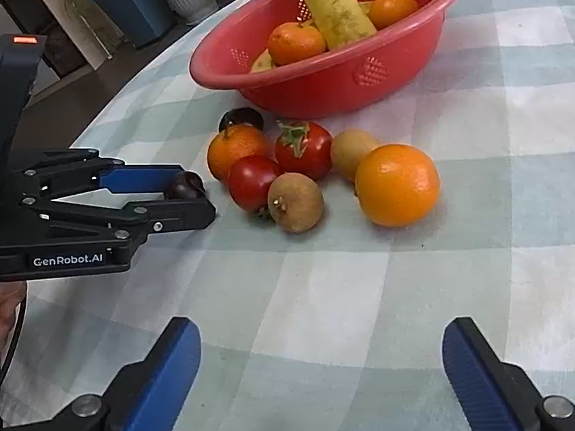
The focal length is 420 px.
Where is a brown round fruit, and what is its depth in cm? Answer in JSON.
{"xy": [296, 201], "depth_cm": 19.2}
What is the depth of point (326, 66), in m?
0.187
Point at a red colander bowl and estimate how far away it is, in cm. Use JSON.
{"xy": [345, 79], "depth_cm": 21.1}
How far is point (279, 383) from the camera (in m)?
0.158
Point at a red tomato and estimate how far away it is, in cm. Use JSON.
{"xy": [303, 146], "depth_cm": 20.5}
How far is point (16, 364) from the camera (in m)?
0.231
